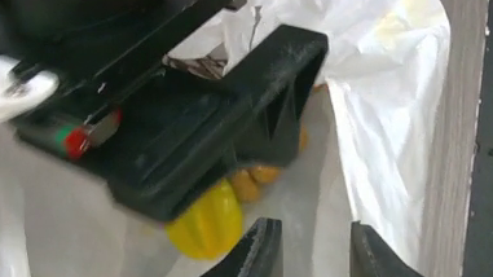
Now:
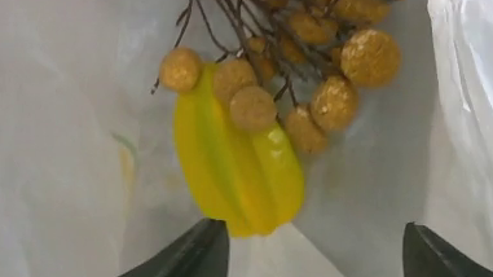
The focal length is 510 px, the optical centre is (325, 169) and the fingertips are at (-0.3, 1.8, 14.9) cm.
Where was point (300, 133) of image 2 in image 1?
[242, 185]
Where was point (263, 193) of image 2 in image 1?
[215, 230]
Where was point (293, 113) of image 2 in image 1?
[238, 173]
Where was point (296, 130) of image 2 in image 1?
[240, 183]
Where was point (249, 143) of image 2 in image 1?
[209, 196]
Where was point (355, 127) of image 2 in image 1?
[277, 185]
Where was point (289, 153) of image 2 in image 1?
[233, 200]
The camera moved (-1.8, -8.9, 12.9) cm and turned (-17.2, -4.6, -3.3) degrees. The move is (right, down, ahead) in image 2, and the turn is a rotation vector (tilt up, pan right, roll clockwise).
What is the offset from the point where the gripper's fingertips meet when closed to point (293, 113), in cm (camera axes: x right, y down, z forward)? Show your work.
Same point in image 1: (238, 173)
Lens distortion: small
Corrected for the turn = (238, 173) rotated by (17.2, 4.6, 3.3) degrees = (281, 12)
Shift in y = 12 - 113 = -101 px
Pixels from centre = 12 - 169 = -157 px
Depth = (focal length * move down - pixels from centre * move ahead) / shift = (510 * (-8.9) - (-157) * 12.9) / (-101) = (-4539 - (-2025.3)) / (-101) = -2513.7 / (-101) = 24.9 cm
Right of the camera = (x - centre x) * depth / focal length = (293 - 325) * 24.9 / 510 = -1.6 cm
Down from the camera = (y - centre y) * depth / focal length = (113 - 169) * 24.9 / 510 = -2.7 cm
From the fingertips = (right, down, depth) - fingertips = (-1.6, -2.7, 24.9) - (-0.3, 1.8, 14.9) = (-1.3, -4.5, 10.0) cm
Is that point where the fingertips would close? no
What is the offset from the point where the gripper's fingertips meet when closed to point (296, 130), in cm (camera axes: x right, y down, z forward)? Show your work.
Same point in image 1: (240, 183)
Lens distortion: small
Corrected for the turn = (240, 183) rotated by (17.2, 4.6, 3.3) degrees = (283, 23)
Shift in y = 23 - 130 = -107 px
Pixels from centre = 23 - 169 = -146 px
Depth = (focal length * move down - pixels from centre * move ahead) / shift = (510 * (-8.9) - (-146) * 12.9) / (-107) = (-4539 - (-1883.4)) / (-107) = -2655.6 / (-107) = 24.8 cm
Right of the camera = (x - centre x) * depth / focal length = (296 - 325) * 24.8 / 510 = -1.4 cm
Down from the camera = (y - centre y) * depth / focal length = (130 - 169) * 24.8 / 510 = -1.9 cm
From the fingertips = (right, down, depth) - fingertips = (-1.4, -1.9, 24.8) - (-0.3, 1.8, 14.9) = (-1.1, -3.7, 9.9) cm
Is that point where the fingertips would close? no
